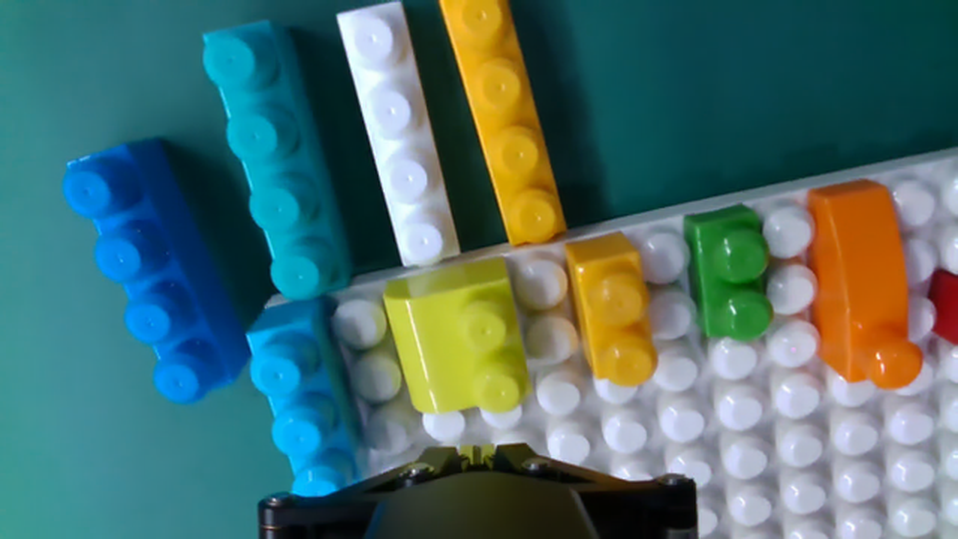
Seen from the camera, in which direction would pushing the larger orange brick at x=856, y=255 sideways first bring it nearer to the blue brick at x=121, y=189: right or left?
Answer: left
If this photo were flipped left-to-right, on which side would the blue brick at x=121, y=189 appear, right or left?
Answer: right
From the viewpoint of someone looking back toward the camera, is the yellow brick at x=481, y=27 left of the larger orange brick at x=856, y=255?
Answer: no
